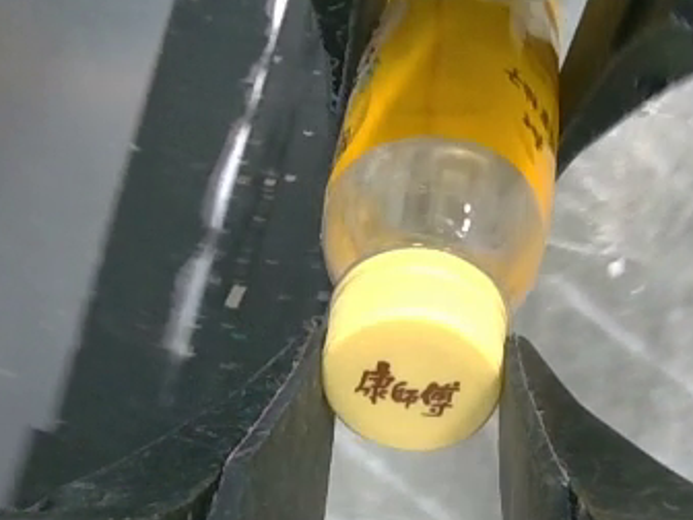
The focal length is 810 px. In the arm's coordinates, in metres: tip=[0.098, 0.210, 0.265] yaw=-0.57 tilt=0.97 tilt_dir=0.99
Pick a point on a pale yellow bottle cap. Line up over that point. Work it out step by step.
Pale yellow bottle cap: pixel (413, 349)
Where the gripper would land: (412, 354)
Gap right in the image ≈ 0.001 m
Gap up in the image ≈ 0.001 m
Image right, in the arm's axes = (cos(yaw), sin(yaw)) = (cos(-0.57), sin(-0.57)) = (0.842, -0.540)
Image up, in the arm's axes = (-sin(yaw), cos(yaw)) = (0.540, 0.842)
Move = gap right · image right + gap up · image up = 0.001 · (0.842, -0.540) + 0.001 · (0.540, 0.842) = (0.001, 0.000) m
Goal = tip + move = (0.098, 0.210) + (0.001, 0.000) = (0.099, 0.210) m
Length of the move = √(0.001² + 0.000²) = 0.001 m
Lined up before moving (within 0.02 m)? 0.001 < 0.02, so yes
